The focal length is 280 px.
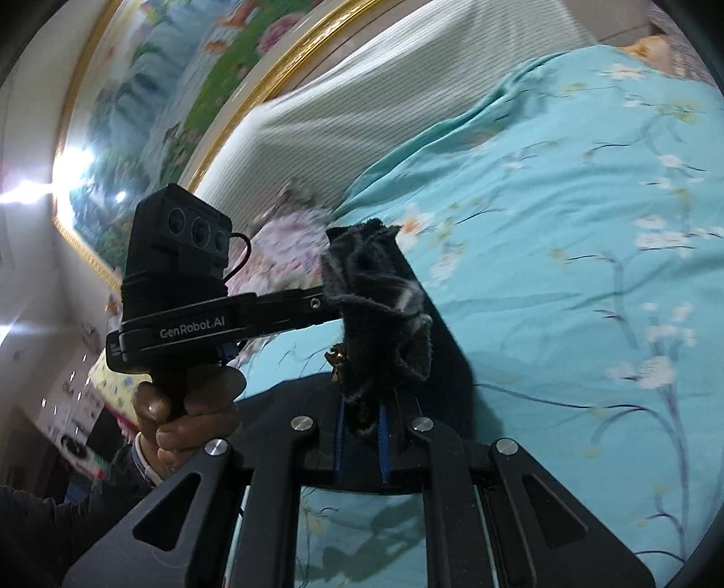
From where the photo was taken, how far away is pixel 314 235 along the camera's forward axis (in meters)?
0.599

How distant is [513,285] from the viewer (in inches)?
9.12

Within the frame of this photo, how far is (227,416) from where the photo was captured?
150mm

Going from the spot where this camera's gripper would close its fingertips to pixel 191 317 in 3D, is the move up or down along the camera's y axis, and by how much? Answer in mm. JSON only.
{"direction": "up", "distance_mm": 28}

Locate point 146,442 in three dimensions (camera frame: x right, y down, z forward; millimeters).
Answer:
(-156, 105, 138)

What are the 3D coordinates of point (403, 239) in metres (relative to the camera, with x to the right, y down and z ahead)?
(0.075, -0.103, 0.472)

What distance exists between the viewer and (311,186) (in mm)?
608

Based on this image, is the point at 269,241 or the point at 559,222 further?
the point at 269,241

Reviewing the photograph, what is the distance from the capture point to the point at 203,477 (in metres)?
0.053

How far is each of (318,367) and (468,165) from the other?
427mm

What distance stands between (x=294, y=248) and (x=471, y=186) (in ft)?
1.268

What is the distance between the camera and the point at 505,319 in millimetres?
219

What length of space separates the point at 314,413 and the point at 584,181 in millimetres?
329

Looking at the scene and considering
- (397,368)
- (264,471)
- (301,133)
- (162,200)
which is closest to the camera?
(264,471)

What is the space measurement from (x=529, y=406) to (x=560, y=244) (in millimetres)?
152

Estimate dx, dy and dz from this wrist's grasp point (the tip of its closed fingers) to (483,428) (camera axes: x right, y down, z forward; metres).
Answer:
(0.089, 0.058, 0.044)

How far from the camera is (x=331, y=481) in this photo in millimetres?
66

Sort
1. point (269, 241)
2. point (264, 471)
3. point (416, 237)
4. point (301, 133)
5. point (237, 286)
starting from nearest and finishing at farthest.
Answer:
point (264, 471)
point (416, 237)
point (301, 133)
point (269, 241)
point (237, 286)

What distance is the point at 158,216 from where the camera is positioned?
128 mm

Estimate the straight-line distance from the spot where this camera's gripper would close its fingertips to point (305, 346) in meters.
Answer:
0.373

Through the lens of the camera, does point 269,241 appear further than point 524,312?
Yes

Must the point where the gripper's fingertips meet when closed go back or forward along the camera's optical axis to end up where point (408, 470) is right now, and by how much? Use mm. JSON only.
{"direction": "back", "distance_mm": 65}

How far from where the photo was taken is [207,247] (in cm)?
17.9

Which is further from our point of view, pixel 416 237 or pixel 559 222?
pixel 416 237

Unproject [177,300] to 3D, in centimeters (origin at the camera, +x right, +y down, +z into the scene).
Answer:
(-11.3, 0.1, 14.7)

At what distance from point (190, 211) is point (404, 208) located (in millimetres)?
415

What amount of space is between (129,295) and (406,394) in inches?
6.22
